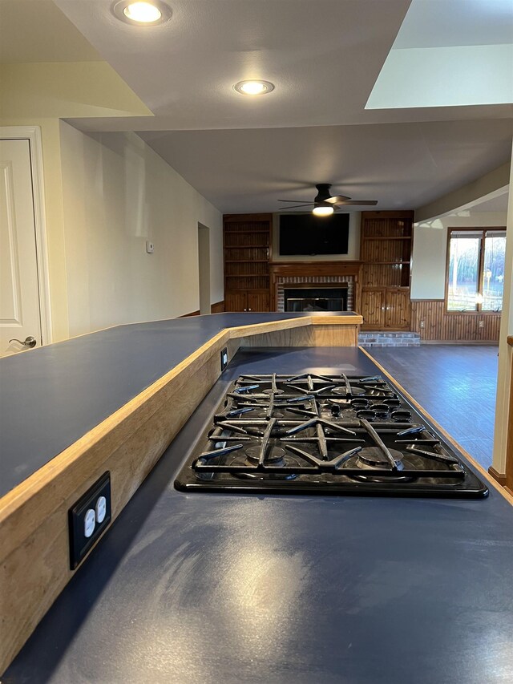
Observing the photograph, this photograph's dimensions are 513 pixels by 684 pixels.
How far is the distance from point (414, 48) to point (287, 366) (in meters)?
1.98

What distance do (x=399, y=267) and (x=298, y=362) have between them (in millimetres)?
7280

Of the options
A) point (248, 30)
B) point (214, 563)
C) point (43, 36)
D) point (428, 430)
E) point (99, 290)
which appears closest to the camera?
point (214, 563)

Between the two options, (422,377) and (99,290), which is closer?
(99,290)

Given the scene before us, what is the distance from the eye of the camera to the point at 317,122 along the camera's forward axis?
2.78m

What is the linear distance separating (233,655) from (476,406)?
186 inches

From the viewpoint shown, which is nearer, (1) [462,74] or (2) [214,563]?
(2) [214,563]

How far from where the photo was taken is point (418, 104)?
2.54m

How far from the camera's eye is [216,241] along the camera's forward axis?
26.2 feet

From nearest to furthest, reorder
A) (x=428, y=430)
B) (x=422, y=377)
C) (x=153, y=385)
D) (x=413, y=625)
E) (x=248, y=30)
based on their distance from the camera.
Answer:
(x=413, y=625) < (x=153, y=385) < (x=428, y=430) < (x=248, y=30) < (x=422, y=377)

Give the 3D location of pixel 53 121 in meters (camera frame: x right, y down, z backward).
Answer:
(-1.18, -1.28, -2.61)

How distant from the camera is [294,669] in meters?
0.47

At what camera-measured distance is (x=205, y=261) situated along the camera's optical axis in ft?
23.7

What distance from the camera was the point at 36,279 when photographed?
2.71 metres

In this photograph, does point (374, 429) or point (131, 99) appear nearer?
point (374, 429)

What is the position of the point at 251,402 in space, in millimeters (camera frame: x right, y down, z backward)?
(-16, 184, -1381)

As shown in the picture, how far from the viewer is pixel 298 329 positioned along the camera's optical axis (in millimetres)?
2834

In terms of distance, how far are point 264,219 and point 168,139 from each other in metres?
4.87

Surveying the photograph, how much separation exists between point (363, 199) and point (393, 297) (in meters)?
2.29

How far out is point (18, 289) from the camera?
274 cm

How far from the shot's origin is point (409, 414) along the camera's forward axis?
1265mm

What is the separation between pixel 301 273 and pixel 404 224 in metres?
2.15

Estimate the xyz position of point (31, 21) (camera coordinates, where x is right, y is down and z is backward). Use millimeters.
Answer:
(-1084, -1545, -2176)
